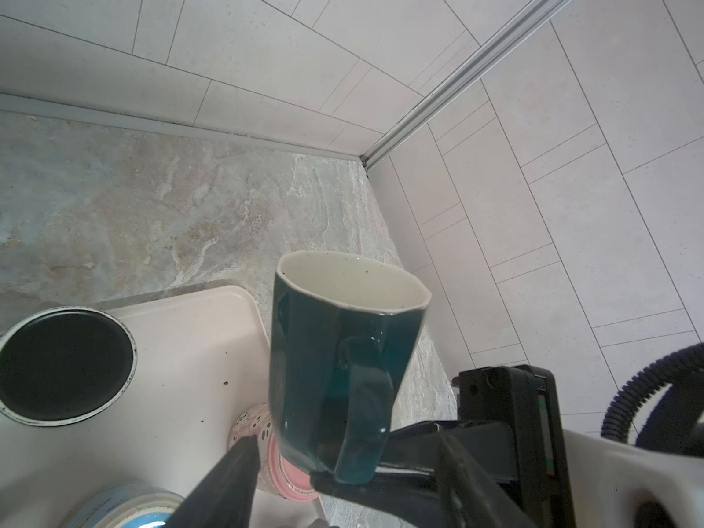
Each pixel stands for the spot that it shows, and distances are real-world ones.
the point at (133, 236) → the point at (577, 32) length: 789 millimeters.
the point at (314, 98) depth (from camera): 562 millimeters.
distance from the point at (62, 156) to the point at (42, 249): 110 millimeters.
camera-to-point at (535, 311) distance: 651 millimeters.
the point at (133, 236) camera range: 356 millimeters.
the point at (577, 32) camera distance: 563 millimeters.
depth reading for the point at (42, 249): 294 millimeters.
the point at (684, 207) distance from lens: 505 millimeters.
